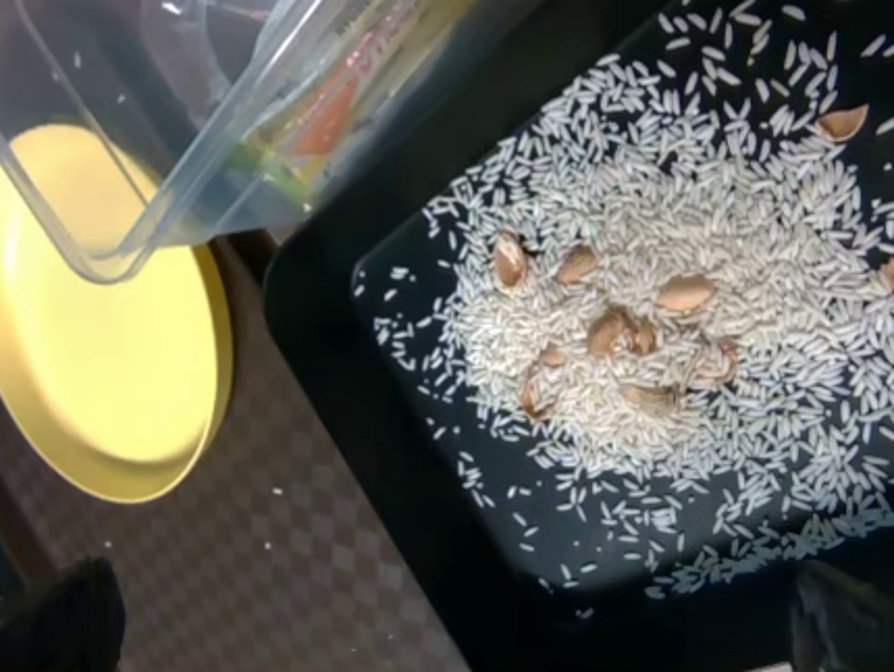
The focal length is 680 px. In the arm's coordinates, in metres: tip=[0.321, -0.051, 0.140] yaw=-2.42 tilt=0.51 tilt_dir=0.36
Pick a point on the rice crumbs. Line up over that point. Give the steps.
Rice crumbs: pixel (680, 354)
Spot straight below the gripper: (653, 378)
Offset right in the picture ≈ 0.008 m
Offset up in the picture ≈ 0.009 m
Picture right, in the arm's axes = (cos(yaw), sin(yaw)) = (cos(-2.42), sin(-2.42)) = (-0.751, -0.661)
Picture up, in the arm's axes = (-sin(yaw), cos(yaw)) = (0.661, -0.751)
Move = offset right × picture right + offset up × picture up = 0.008 × (-0.751, -0.661) + 0.009 × (0.661, -0.751) = (0.000, -0.012) m
New position = tip + move = (0.321, -0.051) + (0.000, -0.012) = (0.321, -0.063) m
Length of the move = √(0.000² + (-0.012)²) = 0.012 m
Lined up to begin with (within 0.02 m)? 0.012 < 0.02, so yes
